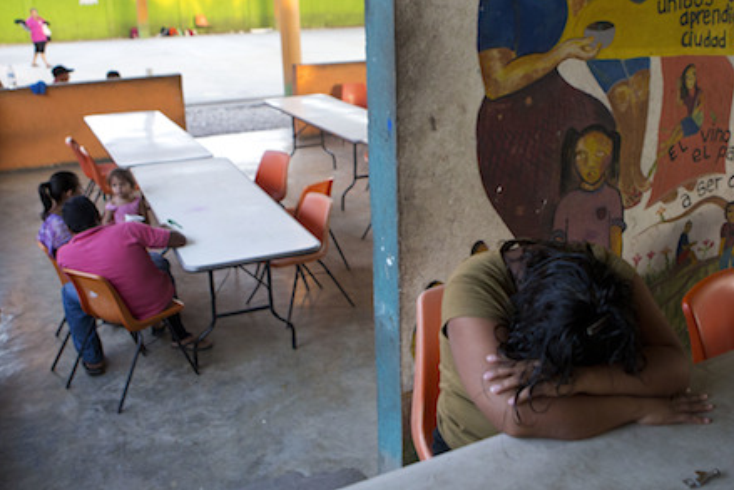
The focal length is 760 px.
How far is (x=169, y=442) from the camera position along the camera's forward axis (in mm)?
4149

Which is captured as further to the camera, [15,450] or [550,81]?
[15,450]

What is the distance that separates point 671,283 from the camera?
3826 millimetres

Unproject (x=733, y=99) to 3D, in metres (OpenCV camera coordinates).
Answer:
(1.87, -0.74, 3.65)

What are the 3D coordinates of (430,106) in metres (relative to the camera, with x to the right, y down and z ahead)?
(0.24, -0.53, 2.84)

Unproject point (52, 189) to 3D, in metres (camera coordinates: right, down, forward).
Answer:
(-2.02, -0.37, 5.14)

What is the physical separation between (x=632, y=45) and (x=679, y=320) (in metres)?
1.57

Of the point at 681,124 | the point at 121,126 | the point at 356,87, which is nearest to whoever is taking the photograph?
the point at 681,124

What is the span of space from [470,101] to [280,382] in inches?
95.7

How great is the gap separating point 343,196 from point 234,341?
114 inches

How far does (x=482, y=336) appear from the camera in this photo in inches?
76.3

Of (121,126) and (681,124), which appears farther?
(121,126)

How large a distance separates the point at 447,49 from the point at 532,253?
1048 millimetres

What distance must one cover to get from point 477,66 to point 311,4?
74.5 ft

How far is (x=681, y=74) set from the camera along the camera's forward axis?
3408mm

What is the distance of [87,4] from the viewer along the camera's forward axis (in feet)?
74.7

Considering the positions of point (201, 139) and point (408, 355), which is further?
point (201, 139)

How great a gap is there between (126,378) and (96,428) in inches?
20.1

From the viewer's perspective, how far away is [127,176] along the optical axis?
514 cm

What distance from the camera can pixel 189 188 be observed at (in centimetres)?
545

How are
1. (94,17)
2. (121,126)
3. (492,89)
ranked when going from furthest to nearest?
(94,17)
(121,126)
(492,89)

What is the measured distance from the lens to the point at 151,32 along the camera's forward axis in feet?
76.8

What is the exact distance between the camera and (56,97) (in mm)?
9250
